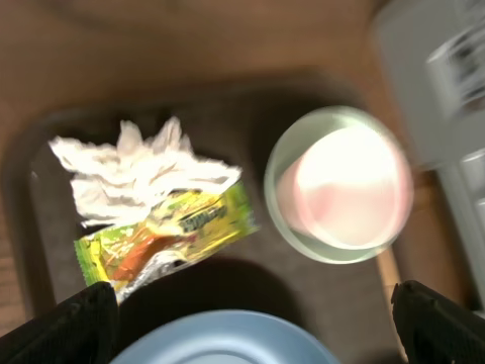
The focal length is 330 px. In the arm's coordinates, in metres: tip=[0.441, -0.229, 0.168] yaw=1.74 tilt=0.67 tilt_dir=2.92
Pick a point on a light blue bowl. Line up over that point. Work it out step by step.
Light blue bowl: pixel (216, 337)
Going straight down, the gripper lands at: (190, 259)
Offset right in the picture ≈ 0.023 m
Offset up in the picture ≈ -0.060 m
Picture right, in the arm's axes = (cos(yaw), sin(yaw)) = (cos(1.74), sin(1.74)) = (-0.168, 0.986)
Picture up, in the arm's axes = (-sin(yaw), cos(yaw)) = (-0.986, -0.168)
Move = offset right × picture right + offset up × picture up = 0.023 × (-0.168, 0.986) + (-0.060) × (-0.986, -0.168) = (0.055, 0.033) m
New position = tip + move = (0.441, -0.229) + (0.055, 0.033) = (0.496, -0.196) m
Length of the move = √(0.055² + 0.033²) = 0.064 m
Lined up already (within 0.02 m)? 0.064 ≥ 0.02, so no
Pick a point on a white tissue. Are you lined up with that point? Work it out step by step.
White tissue: pixel (128, 175)
Going straight down, the gripper lands at: (190, 259)
Offset right in the picture ≈ -0.046 m
Offset up in the picture ≈ 0.059 m
Picture right, in the arm's axes = (cos(yaw), sin(yaw)) = (cos(1.74), sin(1.74)) = (-0.168, 0.986)
Picture up, in the arm's axes = (-sin(yaw), cos(yaw)) = (-0.986, -0.168)
Move = offset right × picture right + offset up × picture up = -0.046 × (-0.168, 0.986) + 0.059 × (-0.986, -0.168) = (-0.050, -0.055) m
New position = tip + move = (0.441, -0.229) + (-0.050, -0.055) = (0.391, -0.284) m
Length of the move = √((-0.050)² + (-0.055)²) = 0.074 m
Lined up (within 0.02 m)? 0.074 ≥ 0.02, so no
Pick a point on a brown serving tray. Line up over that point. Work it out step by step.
Brown serving tray: pixel (236, 114)
Going straight down, the gripper lands at: (190, 259)
Offset right in the picture ≈ 0.038 m
Offset up in the picture ≈ 0.122 m
Picture right, in the arm's axes = (cos(yaw), sin(yaw)) = (cos(1.74), sin(1.74)) = (-0.168, 0.986)
Picture up, in the arm's axes = (-sin(yaw), cos(yaw)) = (-0.986, -0.168)
Move = offset right × picture right + offset up × picture up = 0.038 × (-0.168, 0.986) + 0.122 × (-0.986, -0.168) = (-0.127, 0.017) m
New position = tip + move = (0.441, -0.229) + (-0.127, 0.017) = (0.314, -0.212) m
Length of the move = √((-0.127)² + 0.017²) = 0.128 m
Lined up already (within 0.02 m)? 0.128 ≥ 0.02, so no
